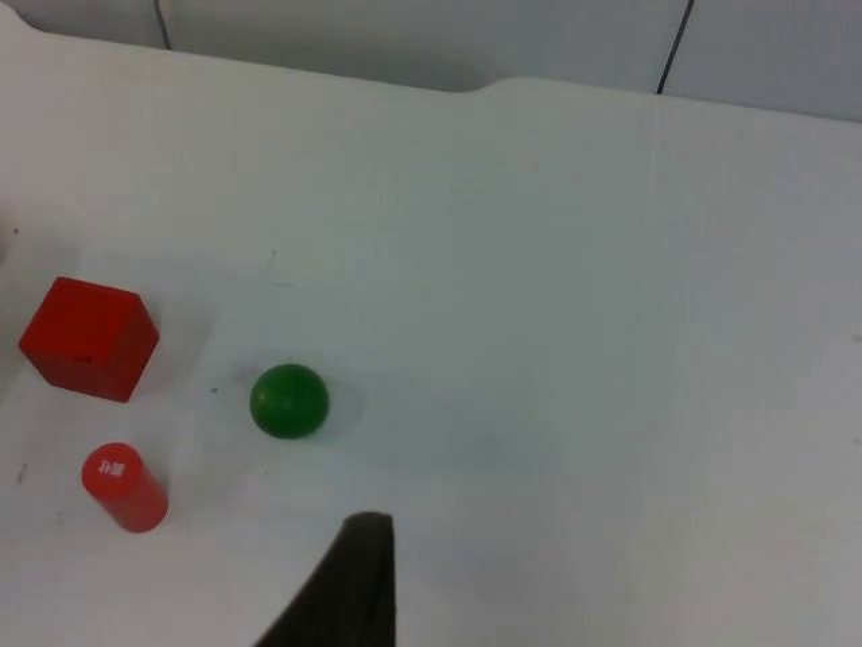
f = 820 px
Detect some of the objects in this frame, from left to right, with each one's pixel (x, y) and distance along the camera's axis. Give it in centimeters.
- red cube: [88, 339]; 45.2 cm
- red cylinder: [116, 476]; 40.2 cm
- green ball: [290, 401]; 45.5 cm

